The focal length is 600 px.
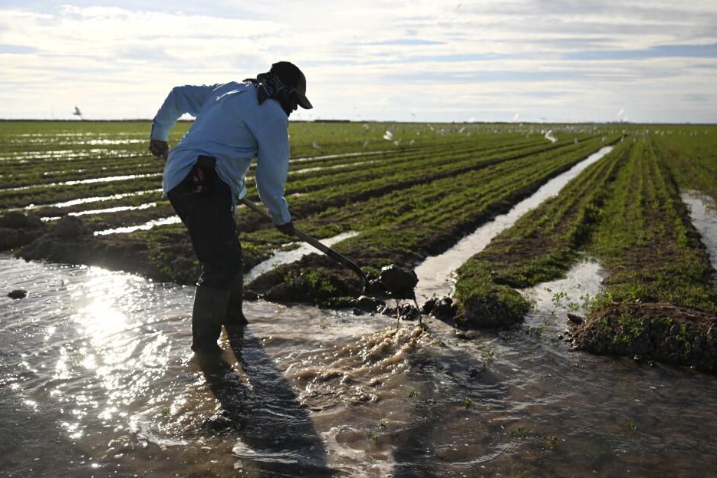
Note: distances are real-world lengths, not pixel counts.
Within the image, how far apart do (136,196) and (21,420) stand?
14934 mm

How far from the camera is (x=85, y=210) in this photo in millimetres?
16344

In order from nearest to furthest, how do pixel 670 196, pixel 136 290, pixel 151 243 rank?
pixel 136 290 → pixel 151 243 → pixel 670 196

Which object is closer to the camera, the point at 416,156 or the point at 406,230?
the point at 406,230

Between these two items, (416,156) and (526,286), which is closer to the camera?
(526,286)

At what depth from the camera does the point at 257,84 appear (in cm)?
585

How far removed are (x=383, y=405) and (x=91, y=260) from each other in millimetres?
7217

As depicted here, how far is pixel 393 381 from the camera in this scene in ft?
19.1

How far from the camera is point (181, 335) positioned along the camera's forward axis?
6807 millimetres

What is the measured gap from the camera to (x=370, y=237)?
1253cm

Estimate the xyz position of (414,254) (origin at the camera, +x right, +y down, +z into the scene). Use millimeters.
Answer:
(1077, 296, 11646)

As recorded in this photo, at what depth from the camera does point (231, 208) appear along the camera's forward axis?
19.5 ft

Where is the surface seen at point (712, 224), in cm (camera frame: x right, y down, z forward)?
(945, -39, 1649)

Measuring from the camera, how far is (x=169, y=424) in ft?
15.6

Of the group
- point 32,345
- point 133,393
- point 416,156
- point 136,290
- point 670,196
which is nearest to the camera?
point 133,393

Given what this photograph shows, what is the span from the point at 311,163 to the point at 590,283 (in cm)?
2284

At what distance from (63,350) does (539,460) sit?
191 inches

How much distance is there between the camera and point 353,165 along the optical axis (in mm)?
30589

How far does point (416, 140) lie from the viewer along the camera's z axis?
62.5m

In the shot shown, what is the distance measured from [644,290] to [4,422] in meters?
8.28

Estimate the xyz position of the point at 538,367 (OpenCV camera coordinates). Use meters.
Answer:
(1.89, 1.35, 6.37)

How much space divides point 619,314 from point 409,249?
16.6 ft

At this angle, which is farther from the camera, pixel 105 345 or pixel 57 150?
pixel 57 150
